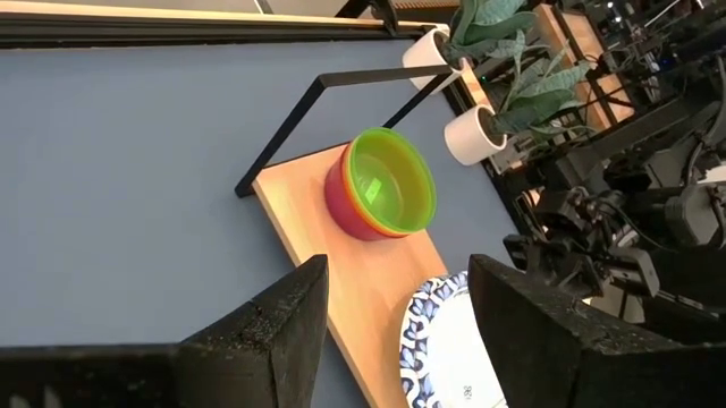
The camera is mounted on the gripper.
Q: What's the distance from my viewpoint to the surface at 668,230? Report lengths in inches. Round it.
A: 16 inches
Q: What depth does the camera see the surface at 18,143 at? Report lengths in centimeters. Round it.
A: 28 centimeters
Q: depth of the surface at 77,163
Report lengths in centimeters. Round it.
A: 30 centimeters
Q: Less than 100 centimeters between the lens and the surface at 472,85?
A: yes
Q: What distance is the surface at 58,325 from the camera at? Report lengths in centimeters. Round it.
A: 26 centimeters
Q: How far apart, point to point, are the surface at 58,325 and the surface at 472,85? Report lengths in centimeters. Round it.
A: 85 centimeters
